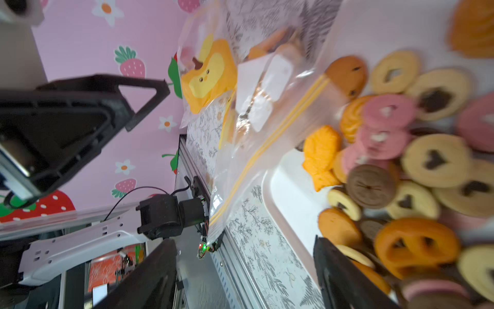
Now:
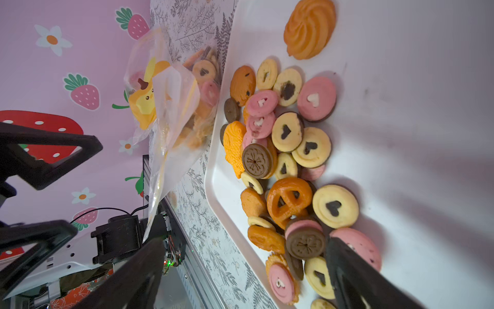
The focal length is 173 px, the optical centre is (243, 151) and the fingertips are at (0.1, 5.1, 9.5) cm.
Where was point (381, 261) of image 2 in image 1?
out of view
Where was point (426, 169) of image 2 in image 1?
out of view
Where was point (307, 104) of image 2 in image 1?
[481, 127]
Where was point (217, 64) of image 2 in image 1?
[301, 49]
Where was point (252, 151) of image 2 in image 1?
[368, 174]
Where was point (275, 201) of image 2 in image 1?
[392, 243]
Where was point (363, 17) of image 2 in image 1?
out of view
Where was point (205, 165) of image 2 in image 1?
[267, 165]
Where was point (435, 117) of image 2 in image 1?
out of view
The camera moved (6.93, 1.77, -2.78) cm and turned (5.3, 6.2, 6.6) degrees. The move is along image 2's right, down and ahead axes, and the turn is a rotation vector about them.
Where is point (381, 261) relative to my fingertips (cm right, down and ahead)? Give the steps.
Same point in image 1: out of view, so can't triangulate
Depth by eye: about 11.0 cm
Right of the camera: about 8.8 cm
Down from the camera: about 6.6 cm
Offset = (right, down, depth) - fingertips = (8.8, 6.6, 11.0) - (0.1, 5.1, 9.5) = (8.7, 1.5, 1.5) cm
Between the fingers? no
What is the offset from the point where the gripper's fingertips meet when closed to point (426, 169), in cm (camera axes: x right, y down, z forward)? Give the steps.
Same point in image 1: out of view, so can't triangulate
Depth by eye: about 9.8 cm
Right of the camera = (x - centre x) * depth / focal length = (426 - 243) * 9.8 / 173 = 10.4 cm
Down from the camera = (y - centre y) * depth / focal length = (169 - 151) * 9.8 / 173 = 1.0 cm
Offset = (right, down, depth) - fingertips = (10.4, 1.0, 9.8) - (0.1, 5.1, 9.5) = (10.3, -4.1, 0.3) cm
Between the fingers? no
